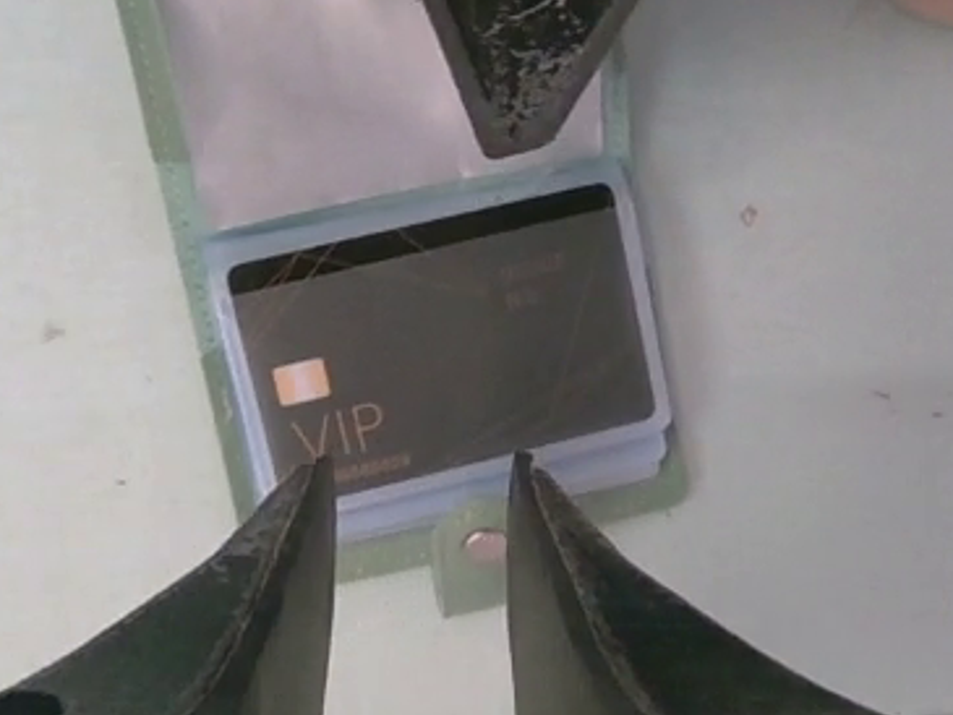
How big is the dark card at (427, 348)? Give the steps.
Physical span ~ 8.4 cm
Opposite edges: (258, 388), (634, 300)
Span in the image = sqrt((634 - 258)**2 + (388 - 300)**2) = 386 px
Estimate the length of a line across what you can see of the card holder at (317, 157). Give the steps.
Physical span ~ 10.0 cm
Opposite edges: (181, 263), (627, 162)
Span in the image = sqrt((627 - 181)**2 + (263 - 162)**2) = 457 px
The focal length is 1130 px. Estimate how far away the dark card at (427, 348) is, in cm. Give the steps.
Distance = focal length * physical span / span in the image = 1130 * 8.4 / 386 = 24.6 cm
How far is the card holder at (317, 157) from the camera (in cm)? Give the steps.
Distance = focal length * physical span / span in the image = 1130 * 10.0 / 457 = 24.7 cm
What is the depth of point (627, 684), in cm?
7.9
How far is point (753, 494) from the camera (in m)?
0.274
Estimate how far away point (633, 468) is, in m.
0.257
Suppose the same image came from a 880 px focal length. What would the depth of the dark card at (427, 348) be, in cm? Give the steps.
Distance = focal length * physical span / span in the image = 880 * 8.4 / 386 = 19.2 cm
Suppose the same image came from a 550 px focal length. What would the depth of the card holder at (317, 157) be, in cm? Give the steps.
Distance = focal length * physical span / span in the image = 550 * 10.0 / 457 = 12.0 cm
